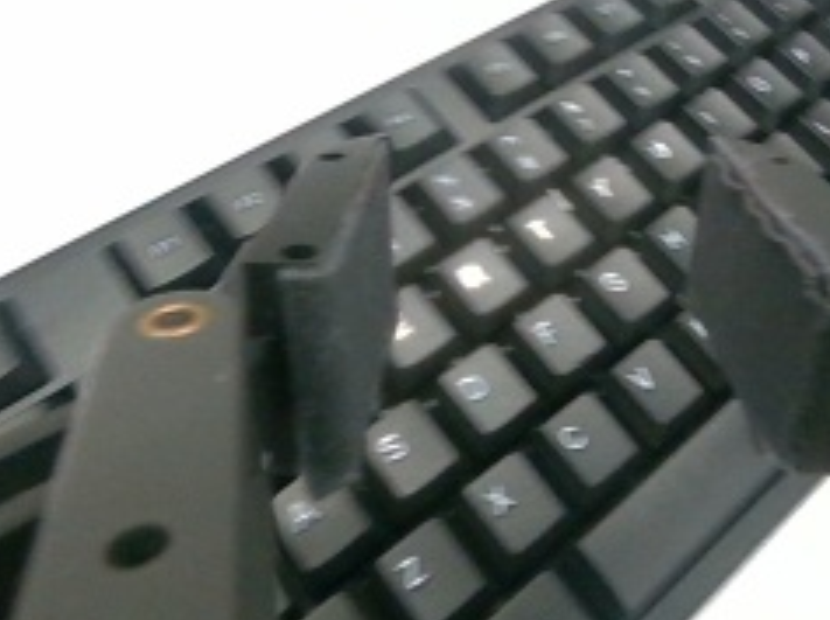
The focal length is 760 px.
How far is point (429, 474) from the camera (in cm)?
13.5
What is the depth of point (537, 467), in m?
0.141
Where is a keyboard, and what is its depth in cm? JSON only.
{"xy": [572, 492], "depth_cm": 14.0}
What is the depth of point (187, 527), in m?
0.056
